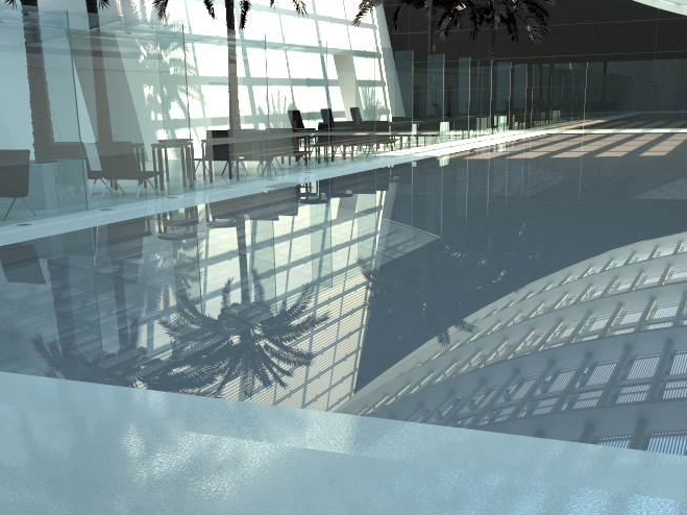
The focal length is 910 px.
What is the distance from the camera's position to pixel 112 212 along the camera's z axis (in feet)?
42.8

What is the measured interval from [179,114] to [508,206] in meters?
5.74

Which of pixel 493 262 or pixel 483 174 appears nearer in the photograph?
pixel 493 262

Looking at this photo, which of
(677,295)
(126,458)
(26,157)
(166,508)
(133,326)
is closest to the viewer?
(166,508)

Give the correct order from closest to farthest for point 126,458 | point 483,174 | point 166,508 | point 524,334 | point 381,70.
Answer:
point 166,508 < point 126,458 < point 524,334 < point 483,174 < point 381,70

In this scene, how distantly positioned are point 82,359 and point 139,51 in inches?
379

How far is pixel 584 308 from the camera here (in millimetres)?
6560

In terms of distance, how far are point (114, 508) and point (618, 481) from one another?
6.33ft

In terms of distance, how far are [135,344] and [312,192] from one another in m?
9.99

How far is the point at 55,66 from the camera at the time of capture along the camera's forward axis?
12527 mm

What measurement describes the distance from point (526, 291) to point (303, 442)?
3.67m

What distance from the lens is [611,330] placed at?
19.3 feet

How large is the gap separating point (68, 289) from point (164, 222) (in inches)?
173

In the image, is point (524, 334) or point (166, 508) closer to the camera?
point (166, 508)

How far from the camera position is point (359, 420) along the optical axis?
4.25 m

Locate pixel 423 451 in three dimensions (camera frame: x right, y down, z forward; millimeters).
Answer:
(343, 825, 3805)

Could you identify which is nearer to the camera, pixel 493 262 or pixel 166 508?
pixel 166 508

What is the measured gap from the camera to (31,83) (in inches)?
477

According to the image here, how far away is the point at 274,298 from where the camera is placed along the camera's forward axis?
710cm

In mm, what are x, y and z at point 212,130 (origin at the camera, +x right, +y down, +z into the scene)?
(-2281, -2155, 16215)

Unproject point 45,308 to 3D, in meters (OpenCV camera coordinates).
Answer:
(-2.28, 0.39, 6.93)

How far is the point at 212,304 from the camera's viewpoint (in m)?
6.92

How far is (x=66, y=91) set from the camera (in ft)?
41.7
